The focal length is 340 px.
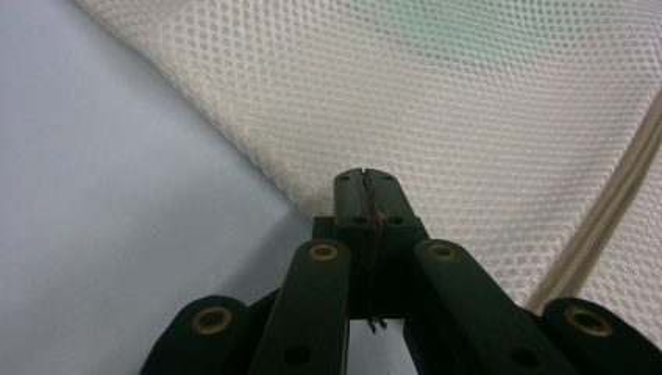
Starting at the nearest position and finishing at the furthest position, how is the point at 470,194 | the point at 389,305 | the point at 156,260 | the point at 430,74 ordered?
the point at 389,305 → the point at 156,260 → the point at 470,194 → the point at 430,74

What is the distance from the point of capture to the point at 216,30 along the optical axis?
0.431 ft

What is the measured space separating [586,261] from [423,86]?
9.3 centimetres

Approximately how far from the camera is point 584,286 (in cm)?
12.0

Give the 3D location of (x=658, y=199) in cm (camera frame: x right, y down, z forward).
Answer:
(13.6, 0.5, 14.0)

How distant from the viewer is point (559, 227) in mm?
127

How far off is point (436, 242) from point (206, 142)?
92mm

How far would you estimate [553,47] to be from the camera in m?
0.165

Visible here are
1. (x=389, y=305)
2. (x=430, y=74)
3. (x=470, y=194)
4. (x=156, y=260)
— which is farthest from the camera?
(x=430, y=74)

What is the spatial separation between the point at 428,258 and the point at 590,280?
9.5cm

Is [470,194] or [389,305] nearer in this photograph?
[389,305]

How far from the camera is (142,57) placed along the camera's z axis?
0.451 feet

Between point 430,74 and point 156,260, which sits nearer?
point 156,260

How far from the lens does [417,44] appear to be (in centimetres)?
15.6

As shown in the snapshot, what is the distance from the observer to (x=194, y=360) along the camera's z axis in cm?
4.8

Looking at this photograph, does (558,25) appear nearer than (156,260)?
No

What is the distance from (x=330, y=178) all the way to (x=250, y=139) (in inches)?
1.26

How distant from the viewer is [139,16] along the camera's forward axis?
0.132 metres

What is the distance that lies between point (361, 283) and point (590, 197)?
0.114 m

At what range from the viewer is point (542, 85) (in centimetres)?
15.8

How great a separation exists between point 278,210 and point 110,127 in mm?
70

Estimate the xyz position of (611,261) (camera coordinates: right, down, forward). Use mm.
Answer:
(105, 28, 126)

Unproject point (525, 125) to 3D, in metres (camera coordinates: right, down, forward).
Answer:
(0.085, -0.027, 0.148)
